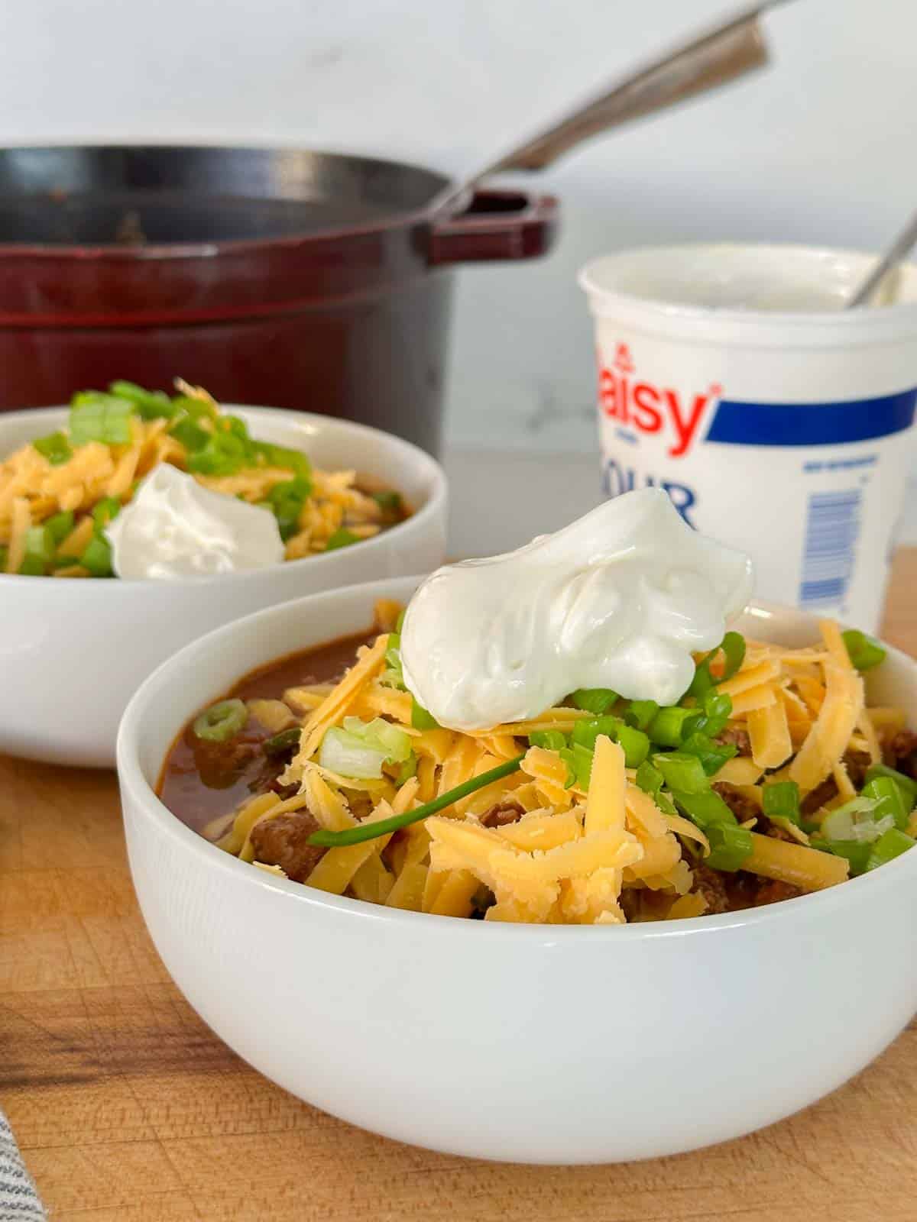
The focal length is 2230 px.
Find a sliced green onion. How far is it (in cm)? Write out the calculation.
Position in the image: (413, 814)
Opposite edges: (311, 843), (523, 758)
Apparent size = sqrt((523 - 311)**2 + (843 - 758)**2) = 228 px
True size ~ 4.4 cm
Depth = focal length * true size / apparent size = 2230 * 4.4 / 228 = 43.0 cm
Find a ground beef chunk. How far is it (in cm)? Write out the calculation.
Position in the image: (287, 843)
Opposite edges: (260, 820), (313, 867)
Apparent size = sqrt((313 - 260)**2 + (867 - 820)**2) = 71 px
True size ~ 1.4 cm
Depth = focal length * true size / apparent size = 2230 * 1.4 / 71 = 44.0 cm
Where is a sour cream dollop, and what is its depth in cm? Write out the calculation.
Position in the image: (572, 615)
Opposite edges: (403, 669), (749, 559)
Apparent size = sqrt((749 - 403)**2 + (669 - 559)**2) = 363 px
True size ~ 7.0 cm
Depth = focal length * true size / apparent size = 2230 * 7.0 / 363 = 43.0 cm
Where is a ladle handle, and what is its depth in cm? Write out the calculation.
Position in the image: (651, 91)
Opposite edges: (487, 171), (761, 34)
Apparent size = sqrt((761 - 487)**2 + (171 - 34)**2) = 306 px
True size ~ 9.7 cm
Depth = focal length * true size / apparent size = 2230 * 9.7 / 306 = 70.7 cm
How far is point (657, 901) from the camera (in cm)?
41.9
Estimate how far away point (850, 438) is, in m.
0.59
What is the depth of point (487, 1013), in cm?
38.9
